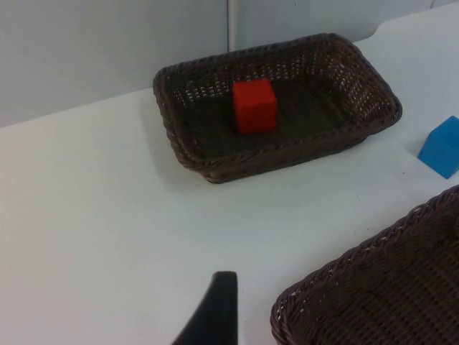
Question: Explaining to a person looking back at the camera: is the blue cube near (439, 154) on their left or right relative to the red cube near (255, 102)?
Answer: left

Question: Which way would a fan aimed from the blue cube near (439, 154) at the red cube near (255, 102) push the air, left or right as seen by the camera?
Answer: left

